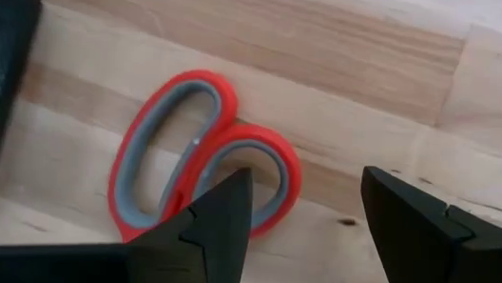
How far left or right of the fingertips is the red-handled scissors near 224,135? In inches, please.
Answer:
Around 1.3in left.
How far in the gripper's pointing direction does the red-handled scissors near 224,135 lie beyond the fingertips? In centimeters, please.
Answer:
Something like 1.8cm.
